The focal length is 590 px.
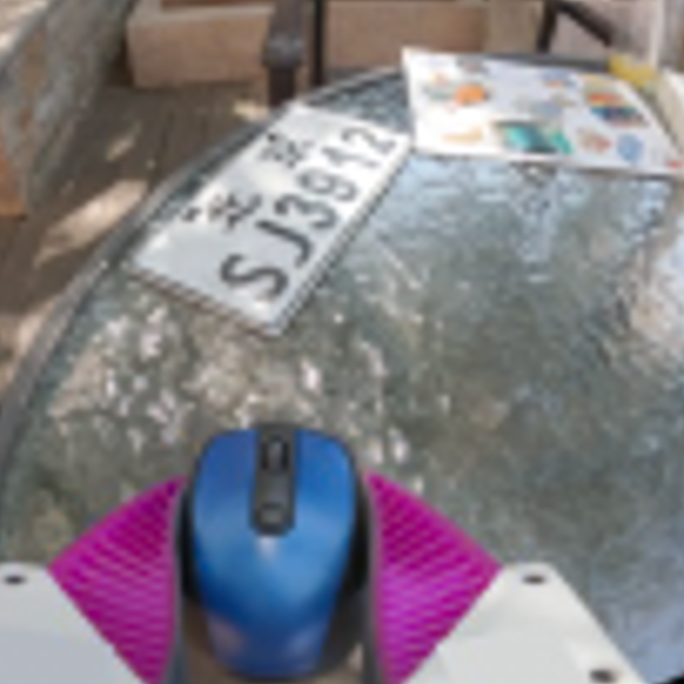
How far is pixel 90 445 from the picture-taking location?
0.216 m

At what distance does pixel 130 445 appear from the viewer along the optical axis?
21.8cm

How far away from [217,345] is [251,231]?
0.073 meters

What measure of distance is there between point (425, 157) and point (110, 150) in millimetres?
1521

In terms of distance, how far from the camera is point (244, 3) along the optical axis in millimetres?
1780

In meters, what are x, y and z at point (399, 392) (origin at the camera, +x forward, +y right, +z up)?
(0.242, 0.024, -0.021)

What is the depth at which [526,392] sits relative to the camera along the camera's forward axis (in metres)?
0.244

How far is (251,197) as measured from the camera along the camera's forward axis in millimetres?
309

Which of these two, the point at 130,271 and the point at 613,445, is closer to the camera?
the point at 613,445

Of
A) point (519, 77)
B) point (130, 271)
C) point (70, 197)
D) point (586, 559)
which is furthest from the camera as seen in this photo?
point (70, 197)

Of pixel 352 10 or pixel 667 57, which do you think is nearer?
pixel 667 57

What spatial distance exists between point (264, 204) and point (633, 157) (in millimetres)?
261

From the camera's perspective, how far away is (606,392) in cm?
24.4

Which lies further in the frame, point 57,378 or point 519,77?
point 519,77

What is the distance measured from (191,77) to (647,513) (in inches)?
78.34

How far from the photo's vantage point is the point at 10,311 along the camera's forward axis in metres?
1.194

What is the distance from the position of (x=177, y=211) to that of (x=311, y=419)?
0.476 feet

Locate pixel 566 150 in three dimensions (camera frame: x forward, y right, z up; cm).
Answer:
(35.9, 15.4, 12.2)

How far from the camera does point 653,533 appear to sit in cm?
20.1

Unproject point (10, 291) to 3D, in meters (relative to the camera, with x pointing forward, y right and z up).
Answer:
(1.232, -0.782, 0.103)

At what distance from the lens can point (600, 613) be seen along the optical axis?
0.598 feet

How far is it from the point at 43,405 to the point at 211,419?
0.240ft

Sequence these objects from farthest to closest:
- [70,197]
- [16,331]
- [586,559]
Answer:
[70,197]
[16,331]
[586,559]
